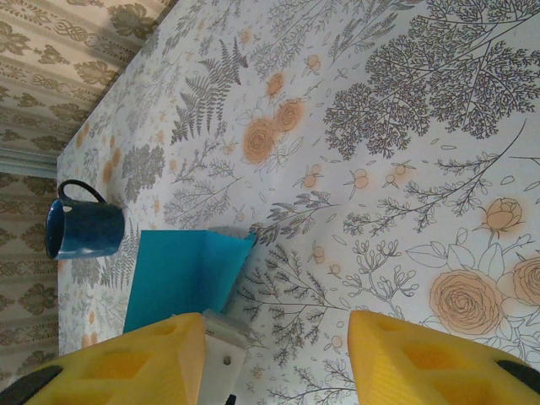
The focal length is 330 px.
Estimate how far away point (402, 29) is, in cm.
23.8
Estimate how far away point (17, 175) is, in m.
0.78
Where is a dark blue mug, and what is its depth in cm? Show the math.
Location: (83, 229)
Edges: (46, 219), (124, 219)
Apparent size = 124 - 46 = 78 px
True size ~ 11.5 cm
Depth = focal length * true size / apparent size = 330 * 11.5 / 78 = 48.7 cm
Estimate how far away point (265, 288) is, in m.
0.30
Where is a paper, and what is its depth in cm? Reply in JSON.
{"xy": [186, 269], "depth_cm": 32.3}
